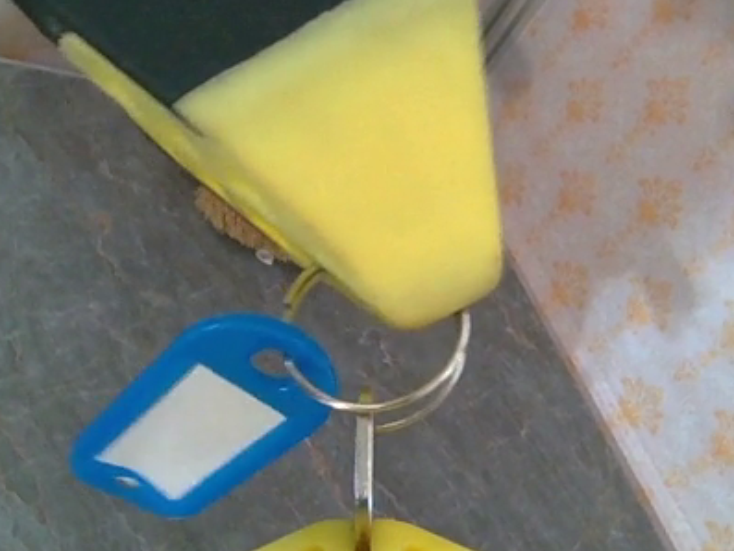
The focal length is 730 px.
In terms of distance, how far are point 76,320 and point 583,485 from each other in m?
0.430

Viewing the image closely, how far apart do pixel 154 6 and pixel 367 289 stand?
40 mm

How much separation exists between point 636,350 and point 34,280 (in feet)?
1.706

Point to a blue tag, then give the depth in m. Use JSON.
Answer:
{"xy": [204, 431], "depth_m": 0.095}

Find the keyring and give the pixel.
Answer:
[429, 389]

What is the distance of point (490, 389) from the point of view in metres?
0.636

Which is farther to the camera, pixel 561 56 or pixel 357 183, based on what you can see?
pixel 561 56

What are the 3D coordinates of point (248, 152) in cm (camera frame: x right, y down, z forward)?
(-1.3, -1.3, 7.7)

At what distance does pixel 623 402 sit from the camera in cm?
68.5

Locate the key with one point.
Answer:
(361,479)

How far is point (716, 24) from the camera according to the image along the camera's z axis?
637 mm

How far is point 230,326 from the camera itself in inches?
3.53

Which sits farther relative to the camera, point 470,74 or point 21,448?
point 21,448

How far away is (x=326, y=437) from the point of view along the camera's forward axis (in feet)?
1.685

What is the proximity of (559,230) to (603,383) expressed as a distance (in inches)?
6.55

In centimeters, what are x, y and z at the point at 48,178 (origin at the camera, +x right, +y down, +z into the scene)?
(-23.9, -7.3, 54.2)

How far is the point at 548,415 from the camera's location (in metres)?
0.653

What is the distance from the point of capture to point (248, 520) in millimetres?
444

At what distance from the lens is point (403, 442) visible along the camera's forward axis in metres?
0.547

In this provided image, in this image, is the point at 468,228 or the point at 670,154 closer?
the point at 468,228
